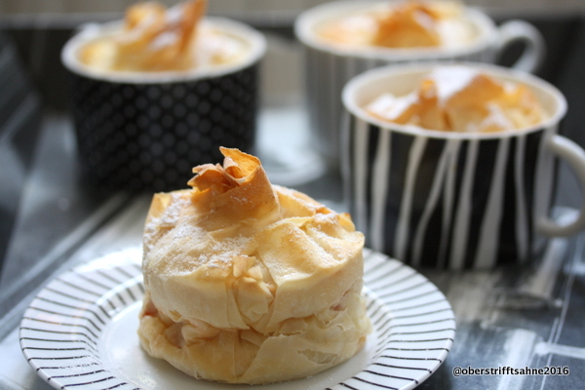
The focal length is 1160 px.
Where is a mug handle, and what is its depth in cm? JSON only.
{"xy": [528, 41], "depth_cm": 63.6}
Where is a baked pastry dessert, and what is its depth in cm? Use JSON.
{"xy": [250, 279], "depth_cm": 40.9}
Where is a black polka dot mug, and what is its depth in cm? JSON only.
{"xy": [161, 114], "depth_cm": 55.8}
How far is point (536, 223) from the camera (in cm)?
51.7
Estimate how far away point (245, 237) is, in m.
0.42
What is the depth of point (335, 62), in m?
0.59
